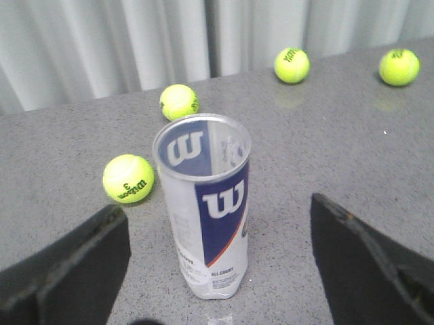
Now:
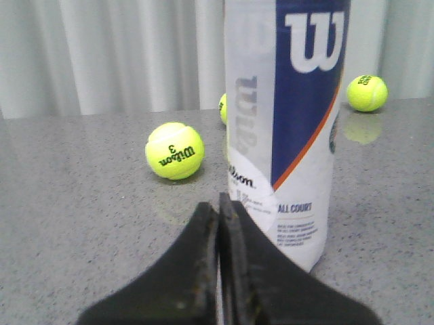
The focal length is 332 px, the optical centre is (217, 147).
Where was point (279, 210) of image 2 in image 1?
[212, 275]
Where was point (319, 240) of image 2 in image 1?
[241, 276]
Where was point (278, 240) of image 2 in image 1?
[213, 286]
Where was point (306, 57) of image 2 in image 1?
[220, 211]
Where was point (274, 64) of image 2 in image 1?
[198, 216]
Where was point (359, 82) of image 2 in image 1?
[285, 58]
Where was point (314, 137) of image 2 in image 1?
[231, 241]
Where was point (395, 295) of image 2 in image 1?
[290, 297]
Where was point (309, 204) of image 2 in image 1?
[231, 268]
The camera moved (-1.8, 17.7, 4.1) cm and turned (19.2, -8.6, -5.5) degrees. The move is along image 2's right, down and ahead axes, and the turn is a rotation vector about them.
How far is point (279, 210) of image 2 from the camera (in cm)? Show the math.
In image 1: (212, 275)
Lens distortion: small
With the camera's turn undone = (212, 275) rotated by (-19.2, 8.6, 5.5) degrees = (246, 431)
Shift in y = 431 - 210 = 221 px
Pixels from centre = 431 - 147 = 284 px
Depth = (focal length × move down - pixels from centre × move ahead) / shift = (332 × 17.7 - 284 × 4.1) / 221 = (5876.4 - 1164.4) / 221 = 4712 / 221 = 21.3 cm
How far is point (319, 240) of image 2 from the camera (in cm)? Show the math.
In image 1: (241, 276)
Lens distortion: small
With the camera's turn undone = (241, 276) rotated by (-19.2, 8.6, 5.5) degrees = (282, 440)
Shift in y = 440 - 240 = 200 px
Pixels from centre = 440 - 147 = 293 px
Depth = (focal length × move down - pixels from centre × move ahead) / shift = (332 × 17.7 - 293 × 4.1) / 200 = (5876.4 - 1201.3) / 200 = 4675.1 / 200 = 23.4 cm
